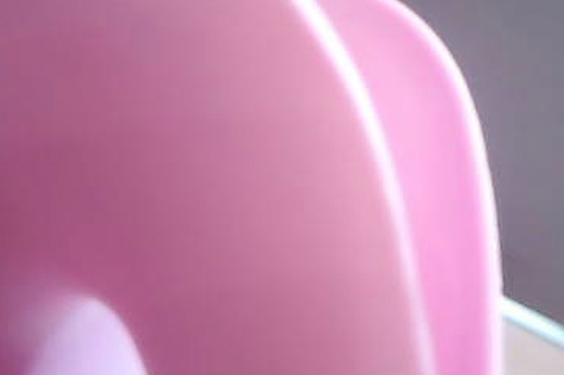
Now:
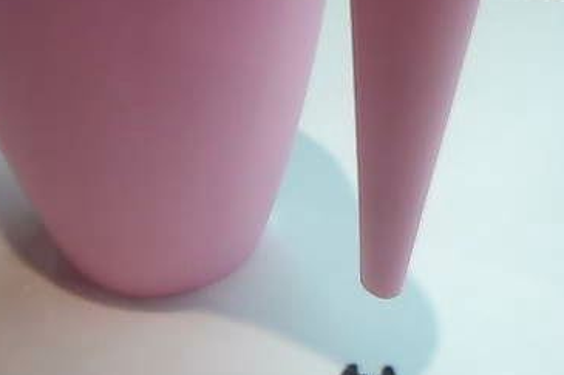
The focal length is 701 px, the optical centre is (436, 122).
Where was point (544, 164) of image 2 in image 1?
out of view
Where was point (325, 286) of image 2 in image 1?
out of view
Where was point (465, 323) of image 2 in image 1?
out of view
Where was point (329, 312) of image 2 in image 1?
out of view
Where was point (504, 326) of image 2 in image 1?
out of view
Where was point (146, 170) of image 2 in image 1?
out of view
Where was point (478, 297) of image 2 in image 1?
out of view
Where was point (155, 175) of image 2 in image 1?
out of view
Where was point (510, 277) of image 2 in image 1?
out of view
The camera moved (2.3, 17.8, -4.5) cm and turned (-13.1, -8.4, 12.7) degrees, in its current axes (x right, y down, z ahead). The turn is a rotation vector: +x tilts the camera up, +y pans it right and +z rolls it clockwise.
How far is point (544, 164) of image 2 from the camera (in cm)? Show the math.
Same point in image 1: out of view, so can't triangulate
Depth ≈ 35.3 cm
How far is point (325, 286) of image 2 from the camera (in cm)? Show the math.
Same point in image 1: out of view, so can't triangulate
Depth ≈ 26.5 cm
